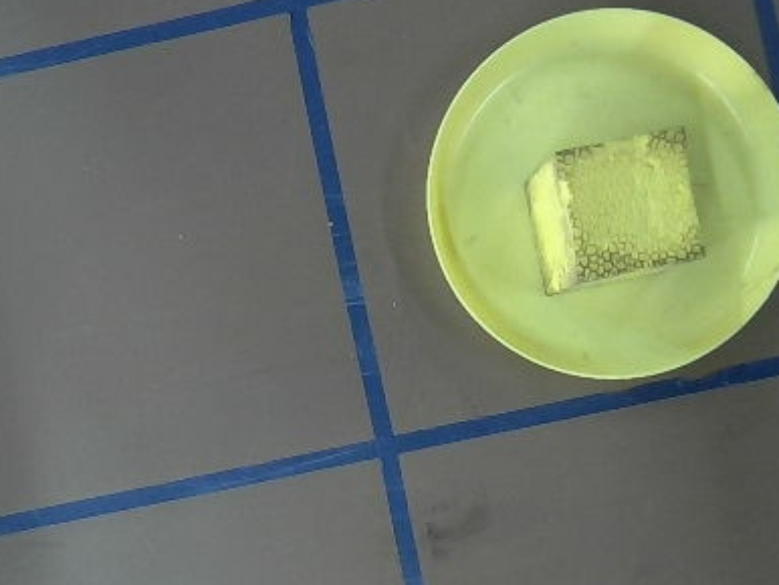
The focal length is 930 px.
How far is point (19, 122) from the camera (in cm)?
49.0
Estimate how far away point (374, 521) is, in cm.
48.8
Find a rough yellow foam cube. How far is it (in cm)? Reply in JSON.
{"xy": [612, 208], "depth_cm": 41.8}
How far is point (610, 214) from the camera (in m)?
0.419
